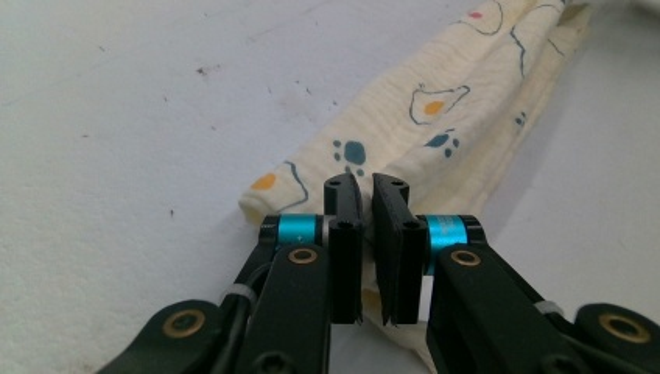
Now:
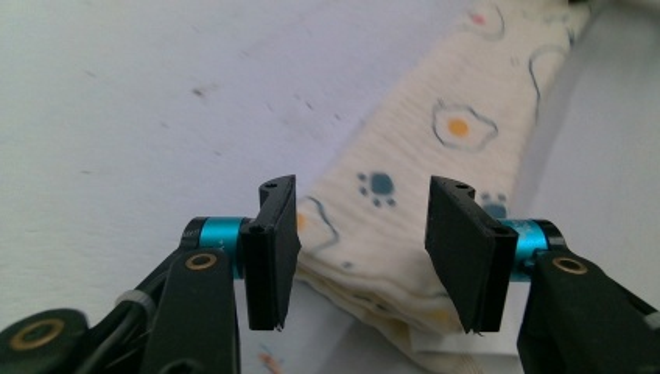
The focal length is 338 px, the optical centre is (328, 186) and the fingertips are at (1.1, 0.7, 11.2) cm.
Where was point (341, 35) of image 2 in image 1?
[347, 27]
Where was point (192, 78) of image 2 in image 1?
[197, 58]
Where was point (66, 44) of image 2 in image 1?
[83, 20]
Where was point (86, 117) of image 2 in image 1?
[92, 87]
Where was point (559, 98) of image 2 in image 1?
[560, 97]
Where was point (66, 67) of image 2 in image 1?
[80, 41]
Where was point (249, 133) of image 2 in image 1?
[247, 111]
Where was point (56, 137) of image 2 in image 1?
[62, 103]
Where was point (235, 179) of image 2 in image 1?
[227, 153]
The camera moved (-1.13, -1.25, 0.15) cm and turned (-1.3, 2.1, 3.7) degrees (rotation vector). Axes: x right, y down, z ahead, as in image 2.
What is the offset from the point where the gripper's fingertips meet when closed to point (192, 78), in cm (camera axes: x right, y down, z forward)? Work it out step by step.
In image 1: (197, 58)
Lens distortion: small
Corrected for the turn = (197, 58) rotated by (1.3, -2.1, -3.7) degrees = (173, 56)
Shift in y = 56 − 78 = -22 px
Pixels from centre = 56 − 186 = -130 px
Depth = (focal length × move down − pixels from centre × move ahead) / shift = (338 × (-1.25) − (-130) × 0.15) / (-22) = (-422.5 − (-19.5)) / (-22) = -403 / (-22) = 18.3 cm
Right of the camera = (x − centre x) × depth / focal length = (192 − 328) × 18.3 / 338 = -7.4 cm
Down from the camera = (y − centre y) × depth / focal length = (78 − 186) × 18.3 / 338 = -5.8 cm
Offset = (right, down, depth) − fingertips = (-7.4, -5.8, 18.3) − (1.1, 0.7, 11.2) = (-8.5, -6.5, 7.1) cm
Would closing now pinch that exact spot? no
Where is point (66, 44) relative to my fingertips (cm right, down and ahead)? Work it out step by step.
In image 1: (83, 20)
Lens distortion: small
Corrected for the turn = (83, 20) rotated by (1.3, -2.1, -3.7) degrees = (50, 23)
Shift in y = 23 − 44 = -21 px
Pixels from centre = 23 − 186 = -163 px
Depth = (focal length × move down − pixels from centre × move ahead) / shift = (338 × (-1.25) − (-163) × 0.15) / (-21) = (-422.5 − (-24.45)) / (-21) = -398.05 / (-21) = 19.0 cm
Right of the camera ≈ -14.9 cm
Down from the camera ≈ -8.1 cm
Offset = (right, down, depth) − fingertips = (-14.9, -8.1, 19.0) − (1.1, 0.7, 11.2) = (-16.0, -8.8, 7.8) cm
Would closing now pinch that exact spot? no
